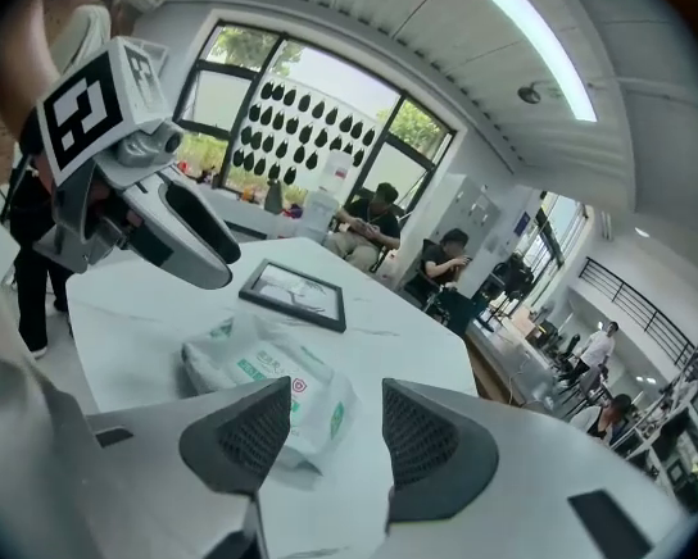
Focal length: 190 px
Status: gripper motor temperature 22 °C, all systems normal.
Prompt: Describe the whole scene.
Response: A gripper's jaws point toward a white table in a bright indoor workspace, with a second gripper carrying a black-and-white marker cube at the upper left. Several people are sitting or standing in the background. Large windows, a hanging display of dark objects and a railed upper level can also be seen.

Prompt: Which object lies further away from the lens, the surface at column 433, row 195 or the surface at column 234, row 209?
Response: the surface at column 433, row 195

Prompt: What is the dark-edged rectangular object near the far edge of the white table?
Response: It is a picture frame with a dark border.

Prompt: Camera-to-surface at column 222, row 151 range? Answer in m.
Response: about 1.94 m

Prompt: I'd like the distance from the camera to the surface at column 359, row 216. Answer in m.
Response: about 1.87 m

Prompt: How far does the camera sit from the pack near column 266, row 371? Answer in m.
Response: about 0.19 m

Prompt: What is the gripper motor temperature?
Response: 22 °C

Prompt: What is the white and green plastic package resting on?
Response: It is resting on the white table.

